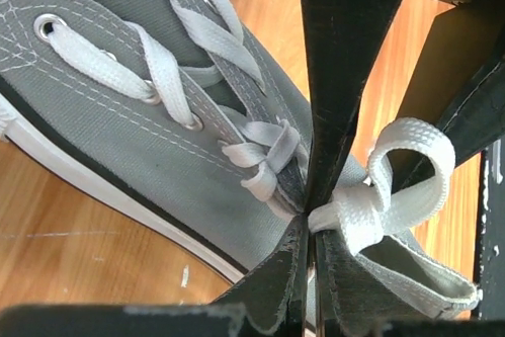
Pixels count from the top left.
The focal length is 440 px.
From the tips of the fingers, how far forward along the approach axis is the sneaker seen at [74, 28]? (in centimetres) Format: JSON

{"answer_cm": 3.6}

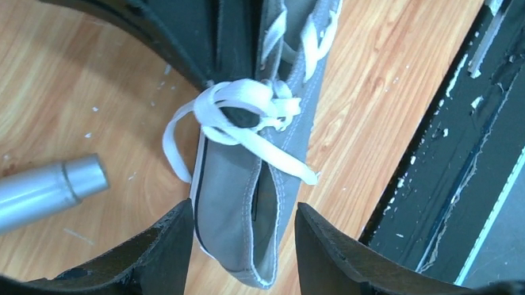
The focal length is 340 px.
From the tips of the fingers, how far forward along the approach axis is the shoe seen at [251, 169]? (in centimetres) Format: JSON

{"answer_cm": 4.0}

